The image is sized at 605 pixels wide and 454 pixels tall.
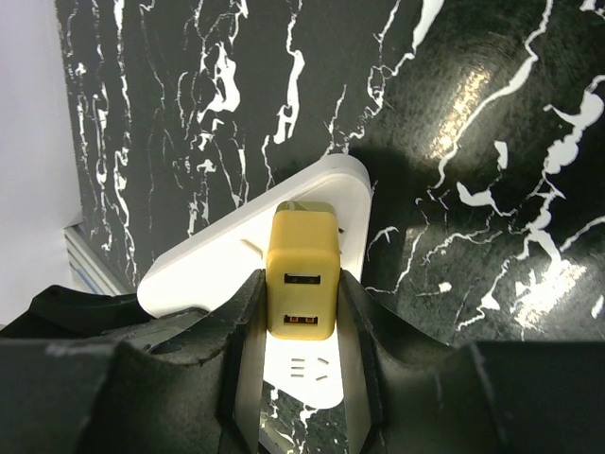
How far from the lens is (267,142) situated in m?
0.223

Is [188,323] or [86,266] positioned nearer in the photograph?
[188,323]

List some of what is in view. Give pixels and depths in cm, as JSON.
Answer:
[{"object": "socket", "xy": [217, 260], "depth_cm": 18.0}, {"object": "plug", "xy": [302, 274], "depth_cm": 12.7}]

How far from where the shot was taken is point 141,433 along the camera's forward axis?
1.16 inches

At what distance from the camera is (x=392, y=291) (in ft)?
0.659

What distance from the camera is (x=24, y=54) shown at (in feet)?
1.271

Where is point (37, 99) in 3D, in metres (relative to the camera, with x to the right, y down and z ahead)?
(-0.309, -0.151, 0.420)

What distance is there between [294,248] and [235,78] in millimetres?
142

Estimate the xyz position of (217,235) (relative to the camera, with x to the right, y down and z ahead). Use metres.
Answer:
(-0.042, 0.002, 0.175)

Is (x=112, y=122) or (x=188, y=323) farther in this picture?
(x=112, y=122)

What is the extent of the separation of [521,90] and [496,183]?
3.6cm

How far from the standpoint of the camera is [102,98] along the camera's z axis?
33.7 cm

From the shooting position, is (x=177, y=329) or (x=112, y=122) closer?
(x=177, y=329)

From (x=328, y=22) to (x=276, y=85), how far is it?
0.150ft

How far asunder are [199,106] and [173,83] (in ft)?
0.102

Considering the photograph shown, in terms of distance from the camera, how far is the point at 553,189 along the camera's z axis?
138 millimetres

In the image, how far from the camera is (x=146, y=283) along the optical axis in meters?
0.189

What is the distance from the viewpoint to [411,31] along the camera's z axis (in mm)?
150
